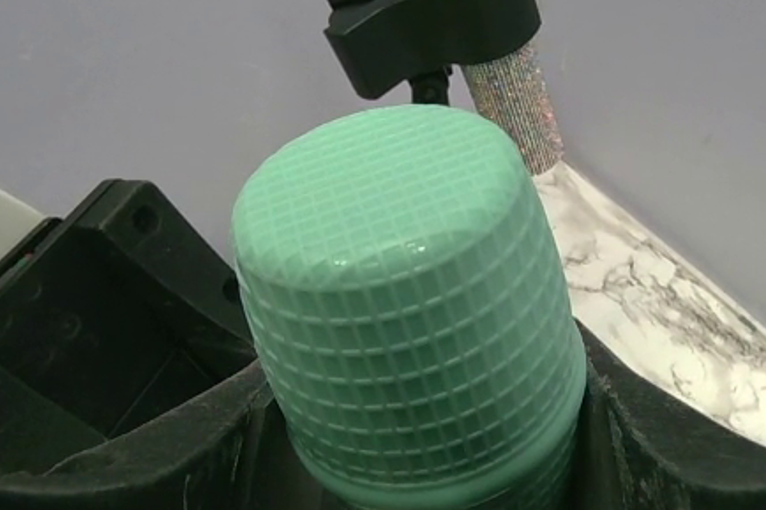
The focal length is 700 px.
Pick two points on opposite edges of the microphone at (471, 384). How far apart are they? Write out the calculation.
Physical size ≈ 4.2 cm
Endpoints: (292, 438), (583, 351)
Size in the image = sqrt((583 - 292)^2 + (438 - 351)^2) = 304 px
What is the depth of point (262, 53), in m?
0.520
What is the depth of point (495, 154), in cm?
8.6
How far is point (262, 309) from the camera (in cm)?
8.1
